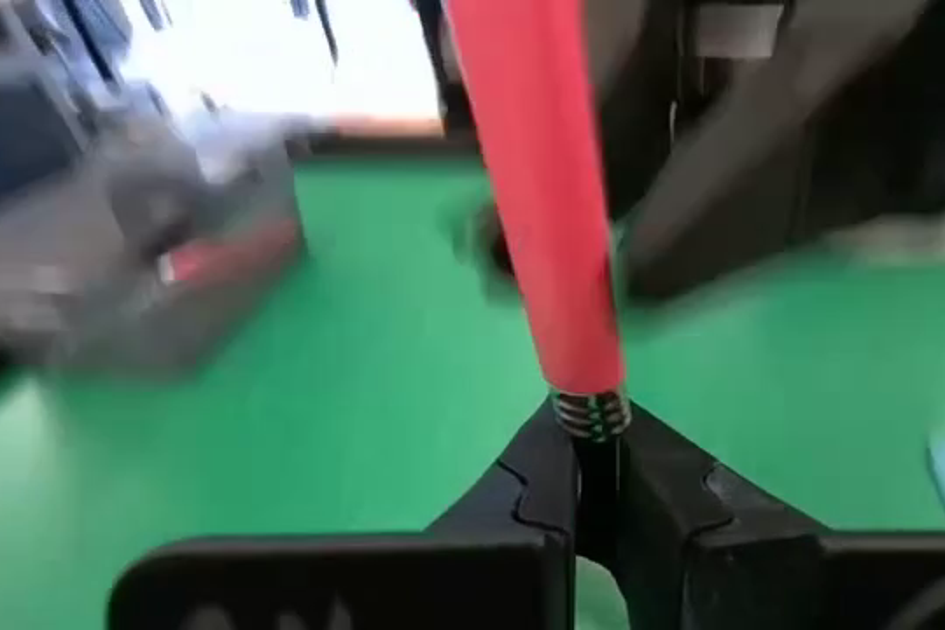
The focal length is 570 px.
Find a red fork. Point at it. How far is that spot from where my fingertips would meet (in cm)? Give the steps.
Where the fingertips would meet: at (590, 420), depth ≈ 11.0 cm
Red fork: at (532, 193), depth ≈ 6.7 cm
Ahead = object depth - fingertip depth = 6.7 - 11.0 = -4.3 cm
Right of the fingertips ≈ -1.1 cm
Down from the fingertips ≈ -3.4 cm
Straight-line distance = √(ahead² + right² + down²) = √((-4.3)² + (-1.1)² + (-3.4)²) = 5.6 cm
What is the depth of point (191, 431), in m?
0.305
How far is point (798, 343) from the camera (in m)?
0.319
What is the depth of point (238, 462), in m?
0.285
